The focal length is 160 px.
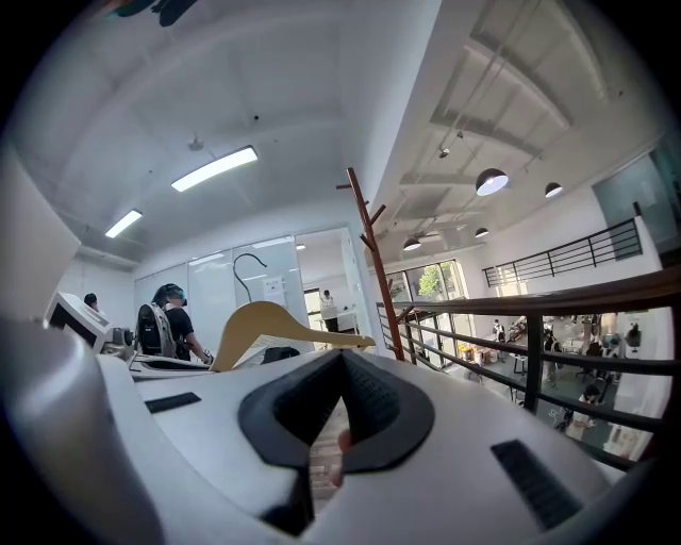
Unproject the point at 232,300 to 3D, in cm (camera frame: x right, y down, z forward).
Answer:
(-184.6, 48.7, 236.7)

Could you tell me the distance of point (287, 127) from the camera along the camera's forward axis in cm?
181.0

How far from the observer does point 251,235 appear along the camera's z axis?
2.514m

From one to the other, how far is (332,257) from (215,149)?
3.463m

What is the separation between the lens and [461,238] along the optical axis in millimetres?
4491

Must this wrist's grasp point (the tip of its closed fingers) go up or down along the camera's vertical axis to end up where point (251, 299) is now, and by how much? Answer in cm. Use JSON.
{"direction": "down", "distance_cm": 39.7}

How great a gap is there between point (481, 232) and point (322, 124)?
553.1cm

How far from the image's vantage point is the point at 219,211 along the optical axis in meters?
2.619

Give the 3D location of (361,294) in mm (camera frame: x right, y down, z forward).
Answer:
(296, 357, 2503)

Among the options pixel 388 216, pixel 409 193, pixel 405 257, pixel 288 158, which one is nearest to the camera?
pixel 288 158

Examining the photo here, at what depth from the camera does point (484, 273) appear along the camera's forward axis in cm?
498.8

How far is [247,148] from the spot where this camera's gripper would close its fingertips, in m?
2.093

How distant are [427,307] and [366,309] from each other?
1.118 m

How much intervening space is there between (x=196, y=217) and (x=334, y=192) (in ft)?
9.682

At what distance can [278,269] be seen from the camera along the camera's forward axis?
8.007 feet

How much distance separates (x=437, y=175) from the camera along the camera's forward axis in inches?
121.76

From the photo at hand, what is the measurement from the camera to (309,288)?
4511 mm

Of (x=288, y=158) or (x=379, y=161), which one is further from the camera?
(x=288, y=158)

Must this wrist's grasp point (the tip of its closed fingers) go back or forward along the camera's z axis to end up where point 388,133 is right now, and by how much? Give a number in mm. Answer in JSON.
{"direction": "forward", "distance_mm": 869}

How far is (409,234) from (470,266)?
9.155ft

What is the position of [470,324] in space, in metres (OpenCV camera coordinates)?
(4.597, 1.879, 4.701)

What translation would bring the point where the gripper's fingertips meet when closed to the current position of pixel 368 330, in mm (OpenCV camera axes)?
(425, 886, 2351)

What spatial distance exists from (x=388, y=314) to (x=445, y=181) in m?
4.234

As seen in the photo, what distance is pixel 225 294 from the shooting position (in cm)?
238.6

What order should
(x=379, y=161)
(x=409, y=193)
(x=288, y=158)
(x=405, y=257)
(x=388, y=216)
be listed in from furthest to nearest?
(x=405, y=257) → (x=388, y=216) → (x=409, y=193) → (x=288, y=158) → (x=379, y=161)

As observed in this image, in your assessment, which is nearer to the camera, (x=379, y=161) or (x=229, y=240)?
(x=379, y=161)

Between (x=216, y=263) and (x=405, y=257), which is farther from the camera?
(x=405, y=257)
